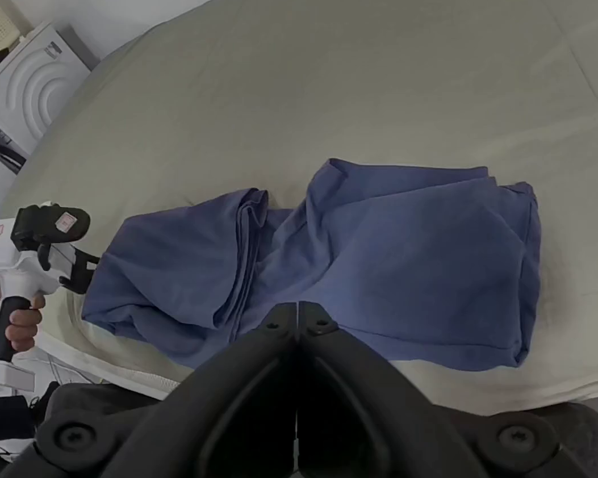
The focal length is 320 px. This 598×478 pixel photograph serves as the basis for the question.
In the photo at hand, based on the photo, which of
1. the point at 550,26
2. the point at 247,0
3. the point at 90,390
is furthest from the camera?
the point at 247,0

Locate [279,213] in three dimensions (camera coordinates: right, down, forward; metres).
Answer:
(-0.019, -0.025, 0.314)

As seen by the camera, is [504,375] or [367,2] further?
[367,2]

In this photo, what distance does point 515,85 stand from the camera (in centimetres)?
26.6

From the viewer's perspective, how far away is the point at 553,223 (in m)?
0.208

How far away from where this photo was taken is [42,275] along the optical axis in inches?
11.44

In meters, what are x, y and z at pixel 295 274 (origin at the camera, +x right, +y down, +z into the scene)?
(-0.003, 0.031, 0.277)

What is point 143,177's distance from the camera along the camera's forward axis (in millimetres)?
457

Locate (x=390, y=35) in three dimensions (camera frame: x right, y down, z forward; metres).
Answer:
(0.133, -0.283, 0.381)

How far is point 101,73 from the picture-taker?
0.959 meters

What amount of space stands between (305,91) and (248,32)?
1.023 feet

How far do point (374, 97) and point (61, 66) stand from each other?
147.2 cm

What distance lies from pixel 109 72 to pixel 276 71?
2.773ft

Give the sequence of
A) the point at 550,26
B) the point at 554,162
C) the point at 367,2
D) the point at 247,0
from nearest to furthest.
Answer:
the point at 554,162, the point at 550,26, the point at 367,2, the point at 247,0

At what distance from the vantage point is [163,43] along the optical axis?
807 mm

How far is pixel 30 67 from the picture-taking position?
35.21 inches

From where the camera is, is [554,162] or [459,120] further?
[459,120]

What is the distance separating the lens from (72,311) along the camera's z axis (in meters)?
0.398

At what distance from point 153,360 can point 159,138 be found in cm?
35.7

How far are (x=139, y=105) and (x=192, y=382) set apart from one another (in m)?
0.700

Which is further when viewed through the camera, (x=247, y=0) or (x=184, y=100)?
(x=247, y=0)

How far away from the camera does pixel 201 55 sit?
60.5 centimetres

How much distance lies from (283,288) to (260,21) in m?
0.589
